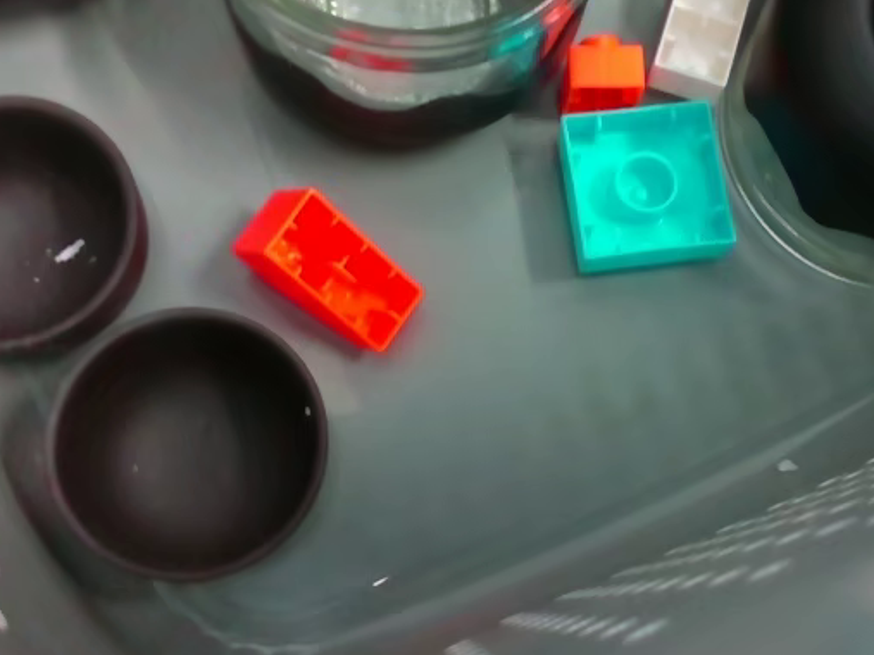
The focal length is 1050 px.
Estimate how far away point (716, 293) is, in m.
0.221
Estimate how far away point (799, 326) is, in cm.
22.1
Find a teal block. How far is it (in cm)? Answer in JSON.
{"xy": [645, 185], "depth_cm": 21.7}
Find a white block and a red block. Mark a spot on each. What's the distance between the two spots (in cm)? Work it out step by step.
White block: at (704, 19), depth ≈ 22.2 cm
Red block: at (330, 269), depth ≈ 20.5 cm
Offset across the image ≈ 9.3 cm
Depth offset = 22.2 − 20.5 = 1.7 cm
Distance = √(offset across the image² + depth offset²) = √(9.3² + 1.7²) = 9.5 cm
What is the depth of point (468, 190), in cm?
22.2
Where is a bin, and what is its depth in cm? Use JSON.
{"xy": [530, 416], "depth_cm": 21.3}
